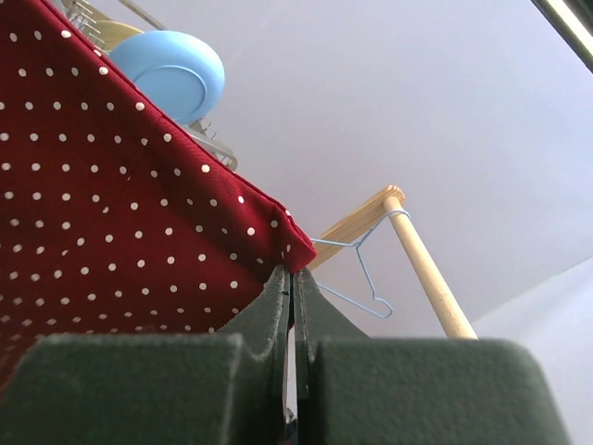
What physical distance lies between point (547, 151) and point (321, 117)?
1.530 ft

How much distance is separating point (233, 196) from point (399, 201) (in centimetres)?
55.5

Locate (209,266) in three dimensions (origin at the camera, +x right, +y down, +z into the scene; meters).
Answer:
(-0.036, 0.016, 0.150)

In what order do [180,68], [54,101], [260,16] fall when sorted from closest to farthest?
[54,101], [180,68], [260,16]

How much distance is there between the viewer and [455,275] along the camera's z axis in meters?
0.801

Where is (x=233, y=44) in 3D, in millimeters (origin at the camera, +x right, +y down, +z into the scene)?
(-148, -427, 851)

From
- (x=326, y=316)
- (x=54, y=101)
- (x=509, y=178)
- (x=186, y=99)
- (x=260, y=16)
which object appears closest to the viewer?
(x=326, y=316)

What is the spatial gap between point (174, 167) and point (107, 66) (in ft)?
0.146

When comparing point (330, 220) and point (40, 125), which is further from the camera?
point (330, 220)

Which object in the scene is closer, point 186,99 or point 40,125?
point 40,125

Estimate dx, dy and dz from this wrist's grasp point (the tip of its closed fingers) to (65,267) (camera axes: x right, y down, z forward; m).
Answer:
(-0.097, -0.002, 0.004)

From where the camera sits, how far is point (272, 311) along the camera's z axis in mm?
94

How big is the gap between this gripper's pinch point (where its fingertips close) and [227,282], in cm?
2.7

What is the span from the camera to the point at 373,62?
0.774 meters

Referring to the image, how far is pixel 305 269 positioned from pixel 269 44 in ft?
2.676

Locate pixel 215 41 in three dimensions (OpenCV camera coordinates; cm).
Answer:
(-19.4, -44.2, 86.1)

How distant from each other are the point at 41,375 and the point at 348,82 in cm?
84.3

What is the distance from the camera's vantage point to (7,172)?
0.143m

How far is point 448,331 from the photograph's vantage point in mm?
406

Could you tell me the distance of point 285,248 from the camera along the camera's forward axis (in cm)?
14.3

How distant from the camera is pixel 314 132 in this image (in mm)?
837

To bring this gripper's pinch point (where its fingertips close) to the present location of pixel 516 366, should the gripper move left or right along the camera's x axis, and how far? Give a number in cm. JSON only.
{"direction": "right", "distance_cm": 2.1}

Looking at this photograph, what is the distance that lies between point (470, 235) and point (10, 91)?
0.806 meters

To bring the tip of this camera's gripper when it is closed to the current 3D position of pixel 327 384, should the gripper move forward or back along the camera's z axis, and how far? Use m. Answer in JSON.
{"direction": "back", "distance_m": 0.117}

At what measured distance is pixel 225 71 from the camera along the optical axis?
2.850 feet

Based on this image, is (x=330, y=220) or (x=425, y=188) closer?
(x=425, y=188)

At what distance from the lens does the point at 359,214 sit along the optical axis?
673 millimetres
